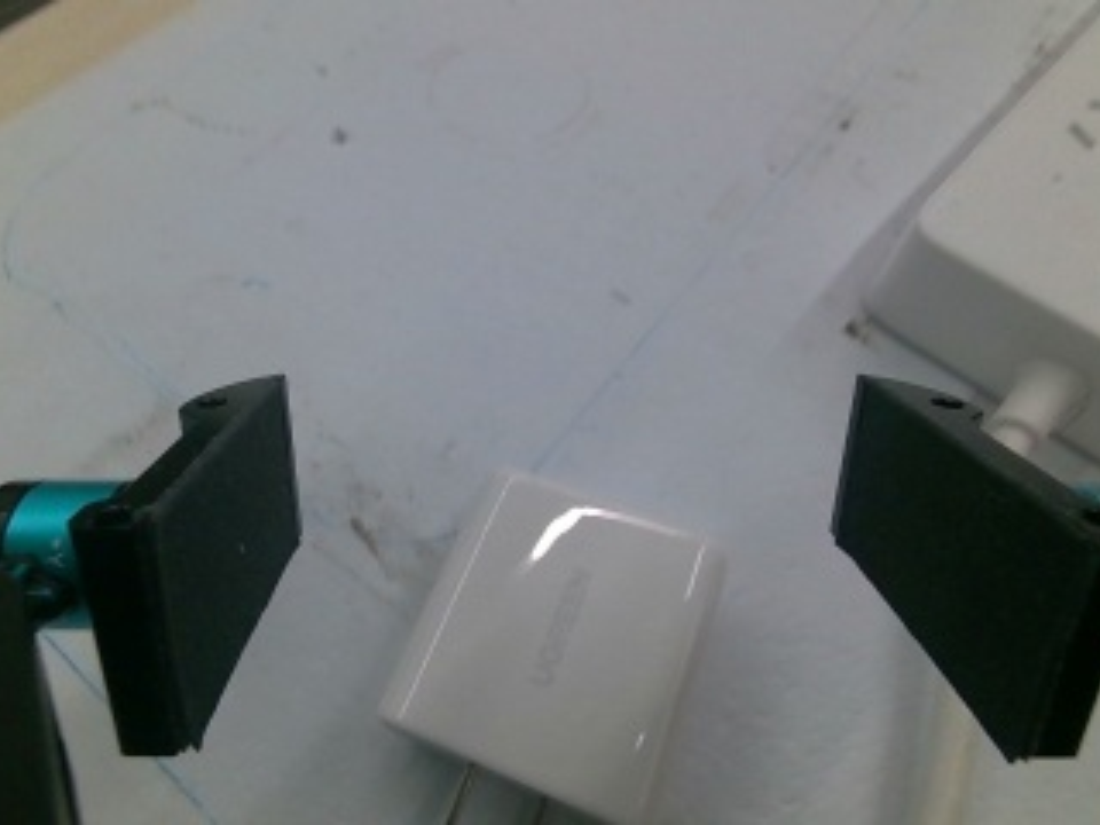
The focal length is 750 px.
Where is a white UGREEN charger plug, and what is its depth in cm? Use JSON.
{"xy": [555, 641], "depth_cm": 12.2}
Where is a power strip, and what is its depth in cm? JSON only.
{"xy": [1060, 266], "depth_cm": 15.3}
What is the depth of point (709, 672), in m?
0.145
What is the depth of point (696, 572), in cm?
12.8
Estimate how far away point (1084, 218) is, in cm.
15.9
